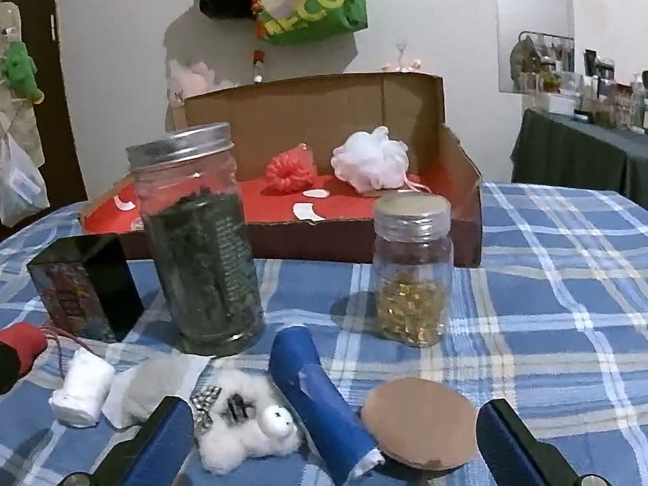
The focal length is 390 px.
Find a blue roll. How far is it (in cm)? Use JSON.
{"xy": [344, 444], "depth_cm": 14.5}
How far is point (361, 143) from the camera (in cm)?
42.5
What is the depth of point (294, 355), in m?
0.172
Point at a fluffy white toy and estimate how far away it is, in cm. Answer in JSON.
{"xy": [270, 433], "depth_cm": 15.8}
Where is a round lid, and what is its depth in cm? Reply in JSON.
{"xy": [194, 142], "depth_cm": 16.3}
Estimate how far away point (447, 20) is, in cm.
101.1
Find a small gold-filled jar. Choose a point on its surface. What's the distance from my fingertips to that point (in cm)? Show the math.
Where the fingertips would meet: at (335, 403), depth ≈ 12.9 cm
Small gold-filled jar: at (414, 256), depth ≈ 19.1 cm
Forward = object depth - fingertip depth = 19.1 - 12.9 = 6.2 cm
Right of the fingertips ≈ 4.0 cm
Down from the fingertips ≈ -5.6 cm
Straight-line distance = √(forward² + right² + down²) = √(6.2² + 4.0² + (-5.6)²) = 9.3 cm
